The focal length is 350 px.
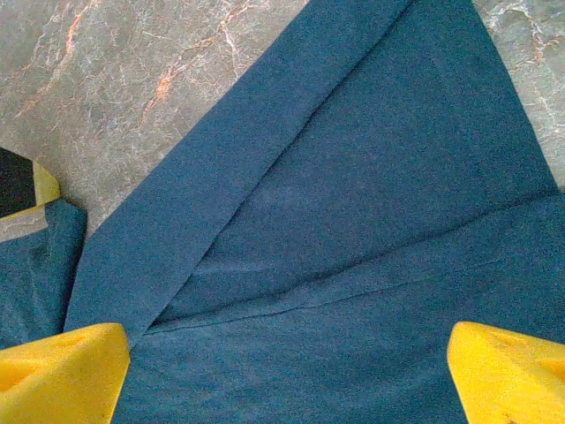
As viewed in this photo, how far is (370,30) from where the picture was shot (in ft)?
0.58

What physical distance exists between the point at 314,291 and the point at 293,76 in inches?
4.89

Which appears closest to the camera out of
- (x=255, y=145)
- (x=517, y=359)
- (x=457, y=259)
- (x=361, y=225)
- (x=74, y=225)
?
(x=517, y=359)

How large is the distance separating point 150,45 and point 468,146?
219 millimetres

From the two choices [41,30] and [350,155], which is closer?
[350,155]

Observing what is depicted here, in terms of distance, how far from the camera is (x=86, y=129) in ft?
0.92

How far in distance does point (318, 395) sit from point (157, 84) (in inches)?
9.13

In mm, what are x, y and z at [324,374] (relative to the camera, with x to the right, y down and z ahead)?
(23, 97, 202)

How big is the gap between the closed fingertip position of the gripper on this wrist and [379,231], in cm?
10.5

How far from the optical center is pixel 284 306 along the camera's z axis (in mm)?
210

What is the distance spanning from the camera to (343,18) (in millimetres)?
183

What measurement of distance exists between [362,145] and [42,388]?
6.41 inches

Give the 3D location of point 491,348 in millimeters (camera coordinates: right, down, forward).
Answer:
(45, 31, 75)

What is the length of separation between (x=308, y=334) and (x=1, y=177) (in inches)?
9.42

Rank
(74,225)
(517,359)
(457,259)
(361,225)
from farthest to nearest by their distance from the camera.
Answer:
1. (74,225)
2. (361,225)
3. (457,259)
4. (517,359)

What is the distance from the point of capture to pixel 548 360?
0.07 m

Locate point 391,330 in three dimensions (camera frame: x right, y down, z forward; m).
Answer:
(0.056, 0.065, 0.183)

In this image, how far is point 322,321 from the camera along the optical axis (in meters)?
0.20

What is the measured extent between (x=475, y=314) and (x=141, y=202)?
0.23 meters

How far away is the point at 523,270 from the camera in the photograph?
0.15 m

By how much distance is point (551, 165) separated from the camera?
0.494 ft

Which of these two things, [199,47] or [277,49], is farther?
[199,47]

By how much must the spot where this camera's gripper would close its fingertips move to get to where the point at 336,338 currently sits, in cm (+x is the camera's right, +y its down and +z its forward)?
(2.9, 3.9, 10.4)

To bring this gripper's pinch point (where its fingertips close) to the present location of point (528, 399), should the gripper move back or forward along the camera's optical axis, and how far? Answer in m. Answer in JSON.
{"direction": "back", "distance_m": 0.029}

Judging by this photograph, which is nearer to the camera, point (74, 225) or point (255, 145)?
point (255, 145)

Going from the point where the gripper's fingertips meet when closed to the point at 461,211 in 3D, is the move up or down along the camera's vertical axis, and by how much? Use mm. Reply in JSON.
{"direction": "up", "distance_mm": 34}

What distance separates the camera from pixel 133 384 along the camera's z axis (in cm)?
27.3
